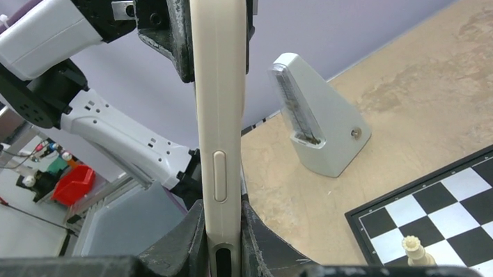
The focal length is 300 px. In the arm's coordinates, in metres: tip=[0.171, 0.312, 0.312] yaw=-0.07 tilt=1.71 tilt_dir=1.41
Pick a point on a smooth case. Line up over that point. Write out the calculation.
Smooth case: pixel (220, 137)
Spot straight below the gripper: below the image
Offset right in the image ≈ 0.037 m
Offset up in the image ≈ -0.029 m (measured in the arm's xy plane; from this camera angle, the point appears above the landing spot)
Image right, in the arm's axes = (cos(yaw), sin(yaw)) = (cos(-0.07), sin(-0.07)) = (0.998, -0.070)
Image up, in the arm's axes = (-sin(yaw), cos(yaw)) = (0.070, 0.998)
Move = offset right · image right + offset up · image up = 0.037 · (0.998, -0.070) + (-0.029) · (0.070, 0.998) = (0.035, -0.032) m
Target = tip + move = (0.171, 0.312) + (0.035, -0.032) = (0.206, 0.280) m
Distance to move = √(0.035² + (-0.032)²) = 0.047 m
Lined up before the move (within 0.02 m)? 0.047 ≥ 0.02, so no
